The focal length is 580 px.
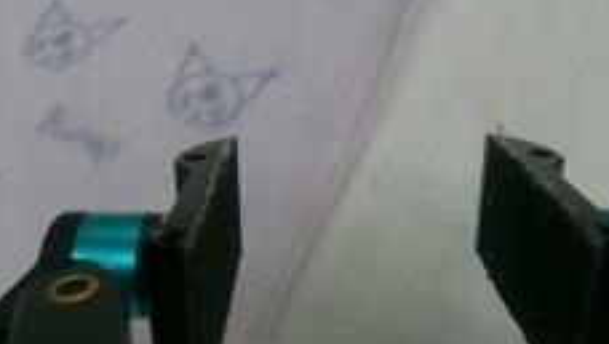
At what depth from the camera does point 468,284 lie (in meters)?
0.126

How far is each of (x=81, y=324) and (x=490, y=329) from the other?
87 mm

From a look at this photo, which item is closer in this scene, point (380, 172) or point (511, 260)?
point (511, 260)

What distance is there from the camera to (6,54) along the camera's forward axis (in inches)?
6.89

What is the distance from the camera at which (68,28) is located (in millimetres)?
179

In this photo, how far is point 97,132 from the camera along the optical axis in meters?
0.156

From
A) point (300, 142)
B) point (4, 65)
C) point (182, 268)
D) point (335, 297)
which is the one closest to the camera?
point (182, 268)

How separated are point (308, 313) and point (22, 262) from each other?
70 mm

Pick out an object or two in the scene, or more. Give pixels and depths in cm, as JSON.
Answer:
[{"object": "towel", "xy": [70, 4], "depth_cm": 18.4}, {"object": "mat", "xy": [591, 4], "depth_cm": 16.3}]

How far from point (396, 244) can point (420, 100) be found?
41 millimetres

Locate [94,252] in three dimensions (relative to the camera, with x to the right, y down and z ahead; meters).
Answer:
(-0.029, 0.011, 0.079)

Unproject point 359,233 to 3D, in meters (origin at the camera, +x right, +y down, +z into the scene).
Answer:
(0.013, 0.014, 0.134)

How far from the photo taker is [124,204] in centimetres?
14.4

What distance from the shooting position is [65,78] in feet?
0.549

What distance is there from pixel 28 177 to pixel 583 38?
15.3 cm

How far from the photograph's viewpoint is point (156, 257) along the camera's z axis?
7.1 cm

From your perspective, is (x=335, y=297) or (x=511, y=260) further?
(x=335, y=297)

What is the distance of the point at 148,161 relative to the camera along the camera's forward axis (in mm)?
150
